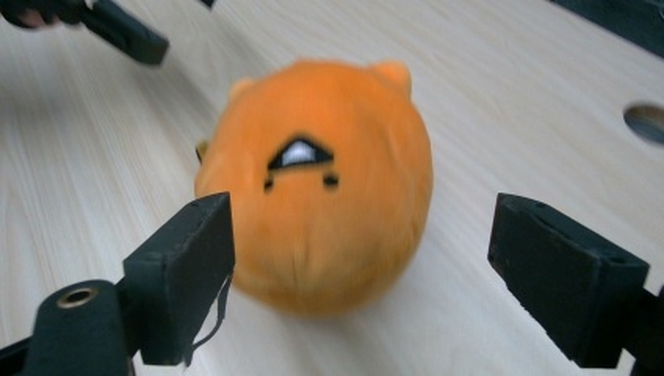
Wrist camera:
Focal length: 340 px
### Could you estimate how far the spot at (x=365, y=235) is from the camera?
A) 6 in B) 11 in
A)

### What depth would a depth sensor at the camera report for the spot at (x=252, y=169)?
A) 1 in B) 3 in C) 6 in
C)

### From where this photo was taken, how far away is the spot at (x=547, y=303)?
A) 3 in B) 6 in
A)

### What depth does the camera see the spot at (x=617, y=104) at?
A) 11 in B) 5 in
A)

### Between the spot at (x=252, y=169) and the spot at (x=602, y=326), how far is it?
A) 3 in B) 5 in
B)

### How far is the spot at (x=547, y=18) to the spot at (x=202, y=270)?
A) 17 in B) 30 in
A)

